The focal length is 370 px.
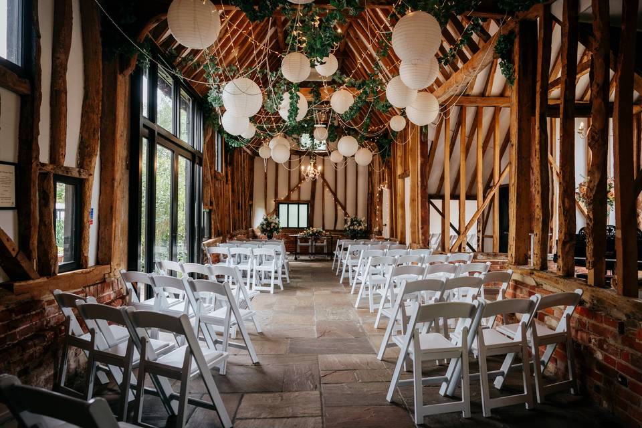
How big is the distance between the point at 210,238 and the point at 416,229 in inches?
196

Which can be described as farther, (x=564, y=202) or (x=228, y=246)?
(x=228, y=246)

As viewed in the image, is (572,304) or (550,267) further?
(550,267)

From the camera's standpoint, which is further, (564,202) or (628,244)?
(564,202)

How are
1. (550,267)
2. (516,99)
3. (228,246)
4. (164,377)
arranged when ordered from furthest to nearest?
(228,246) → (550,267) → (516,99) → (164,377)

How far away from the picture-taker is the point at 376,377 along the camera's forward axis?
3195 mm

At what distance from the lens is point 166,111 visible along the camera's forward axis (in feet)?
20.4

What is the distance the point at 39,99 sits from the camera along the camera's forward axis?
2.96m

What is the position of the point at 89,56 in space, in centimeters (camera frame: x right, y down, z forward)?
(-229, -156, 369)

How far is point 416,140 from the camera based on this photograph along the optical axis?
848 cm

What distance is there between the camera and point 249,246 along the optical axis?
7.55 metres

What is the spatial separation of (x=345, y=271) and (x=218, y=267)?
5.91m

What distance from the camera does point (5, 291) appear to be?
2.66 metres

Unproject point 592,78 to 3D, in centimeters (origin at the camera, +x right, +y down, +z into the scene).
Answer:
(231, -115, 317)

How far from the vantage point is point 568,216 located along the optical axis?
339cm

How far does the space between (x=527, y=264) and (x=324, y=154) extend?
1132cm

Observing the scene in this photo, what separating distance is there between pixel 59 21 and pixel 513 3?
4397 mm

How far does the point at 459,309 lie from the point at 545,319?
1.57 metres

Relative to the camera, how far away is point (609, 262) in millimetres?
4629

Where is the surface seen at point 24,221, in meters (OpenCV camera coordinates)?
(-2.30, 0.05, 2.89)

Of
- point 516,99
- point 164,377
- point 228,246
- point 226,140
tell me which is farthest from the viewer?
point 226,140

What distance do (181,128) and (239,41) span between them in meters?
2.09

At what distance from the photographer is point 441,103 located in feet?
25.4
